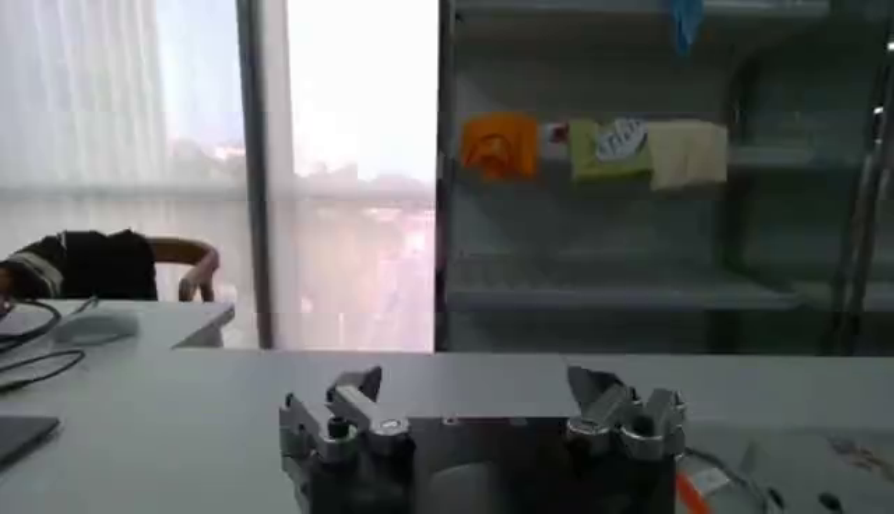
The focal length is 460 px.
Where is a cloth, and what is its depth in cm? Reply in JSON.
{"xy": [497, 150], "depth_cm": 107.4}
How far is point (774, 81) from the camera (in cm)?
128.0
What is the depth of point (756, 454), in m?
0.41
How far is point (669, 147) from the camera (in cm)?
109.3
